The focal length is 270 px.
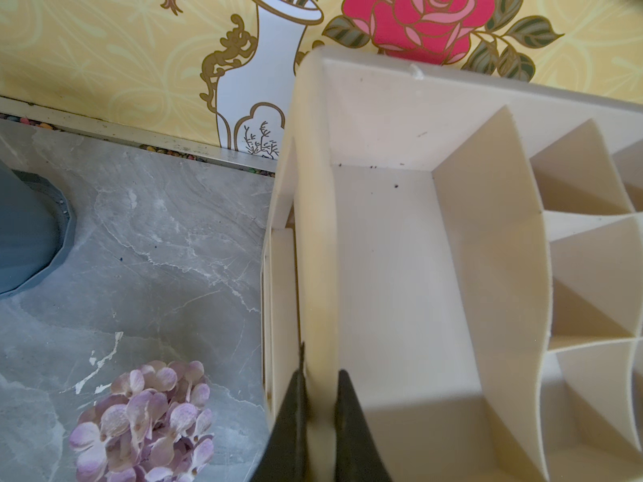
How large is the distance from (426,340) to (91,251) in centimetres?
35.7

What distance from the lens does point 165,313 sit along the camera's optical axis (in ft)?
1.00

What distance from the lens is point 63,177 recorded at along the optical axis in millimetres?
315

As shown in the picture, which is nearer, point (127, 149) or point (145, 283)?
point (145, 283)

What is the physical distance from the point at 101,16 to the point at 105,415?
1.041ft

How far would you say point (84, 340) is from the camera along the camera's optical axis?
0.913ft

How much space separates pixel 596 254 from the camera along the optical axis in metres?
0.16

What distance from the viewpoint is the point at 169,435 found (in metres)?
0.19

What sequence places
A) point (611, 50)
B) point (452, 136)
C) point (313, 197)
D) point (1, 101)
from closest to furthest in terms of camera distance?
point (313, 197) < point (452, 136) < point (611, 50) < point (1, 101)

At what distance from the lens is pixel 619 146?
0.602ft

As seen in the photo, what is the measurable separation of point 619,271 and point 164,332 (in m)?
0.38

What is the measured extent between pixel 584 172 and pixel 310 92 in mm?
172

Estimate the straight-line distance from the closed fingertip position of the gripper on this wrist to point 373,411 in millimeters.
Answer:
89

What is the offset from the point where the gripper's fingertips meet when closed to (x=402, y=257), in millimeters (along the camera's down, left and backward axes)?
(-38, -57, -89)

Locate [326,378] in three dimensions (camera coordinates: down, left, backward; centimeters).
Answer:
(3.8, -0.2, -8.2)

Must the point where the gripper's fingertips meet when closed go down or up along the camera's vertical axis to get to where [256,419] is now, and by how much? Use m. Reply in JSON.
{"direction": "down", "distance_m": 0.136}

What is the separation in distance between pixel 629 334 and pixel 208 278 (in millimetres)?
354

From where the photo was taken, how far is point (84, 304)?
0.29 m

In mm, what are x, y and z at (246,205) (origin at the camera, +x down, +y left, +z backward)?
(-46, 103, -367)

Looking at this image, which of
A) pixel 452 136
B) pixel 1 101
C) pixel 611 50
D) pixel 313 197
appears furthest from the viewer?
pixel 1 101

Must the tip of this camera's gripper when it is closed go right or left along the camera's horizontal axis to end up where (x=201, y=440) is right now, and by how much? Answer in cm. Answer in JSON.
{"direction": "left", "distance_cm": 9.5}

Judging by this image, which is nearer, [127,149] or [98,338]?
[98,338]

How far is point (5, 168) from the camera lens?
0.712ft

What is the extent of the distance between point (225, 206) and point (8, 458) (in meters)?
0.30

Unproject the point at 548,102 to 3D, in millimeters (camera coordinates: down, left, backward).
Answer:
(-70, -122, -146)

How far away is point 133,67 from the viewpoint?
0.937ft

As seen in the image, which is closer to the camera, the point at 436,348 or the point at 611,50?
the point at 436,348
